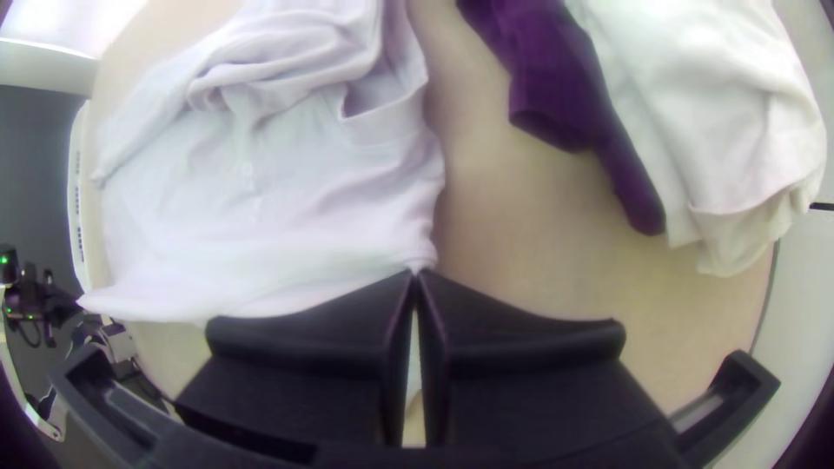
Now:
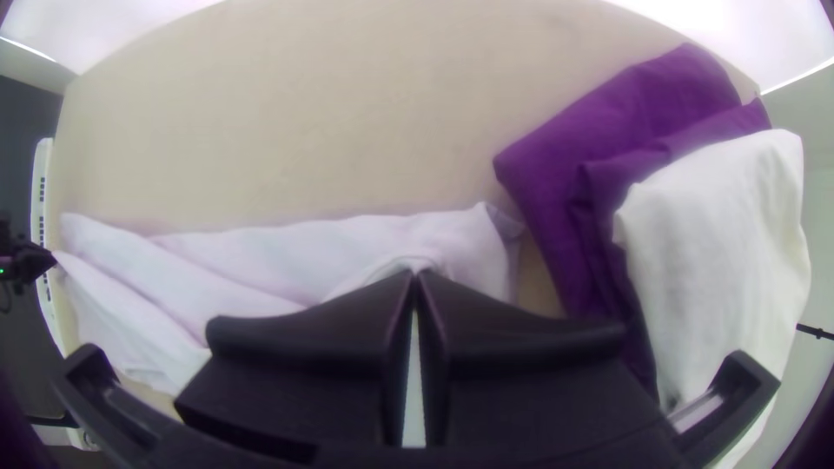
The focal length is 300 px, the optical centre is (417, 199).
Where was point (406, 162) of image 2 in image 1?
out of view
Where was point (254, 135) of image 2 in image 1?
out of view
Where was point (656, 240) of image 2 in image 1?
moved
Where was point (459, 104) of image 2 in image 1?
out of view
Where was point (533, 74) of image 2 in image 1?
out of view
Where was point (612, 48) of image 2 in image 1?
out of view
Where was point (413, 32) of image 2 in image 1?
out of view
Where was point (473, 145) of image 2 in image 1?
out of view
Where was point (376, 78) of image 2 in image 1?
out of view
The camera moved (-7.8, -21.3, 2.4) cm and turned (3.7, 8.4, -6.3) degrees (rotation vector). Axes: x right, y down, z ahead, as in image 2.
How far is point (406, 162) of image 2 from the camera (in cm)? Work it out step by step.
In image 1: out of view, so can't triangulate
Depth by eye ≈ 17.8 cm
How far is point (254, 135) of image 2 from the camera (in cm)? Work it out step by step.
In image 1: out of view, so can't triangulate
Depth by eye ≈ 18.7 cm
